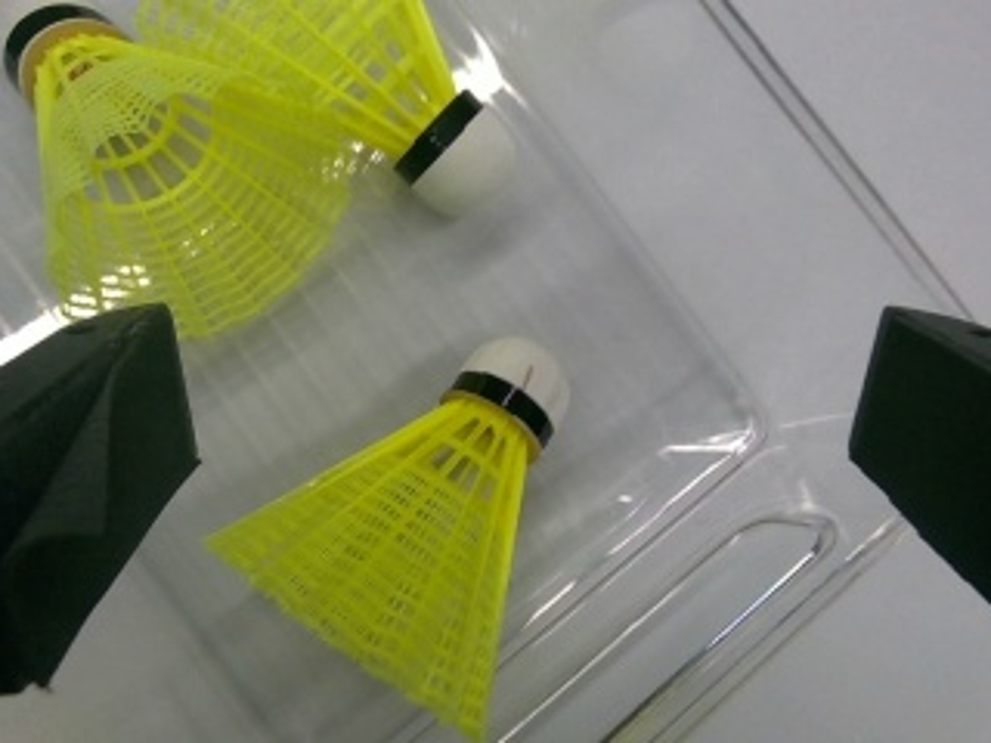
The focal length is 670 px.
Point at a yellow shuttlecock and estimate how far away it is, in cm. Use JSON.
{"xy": [376, 549], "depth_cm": 13.4}
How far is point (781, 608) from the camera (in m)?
0.183
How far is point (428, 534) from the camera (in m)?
0.135
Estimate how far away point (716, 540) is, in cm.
18.2
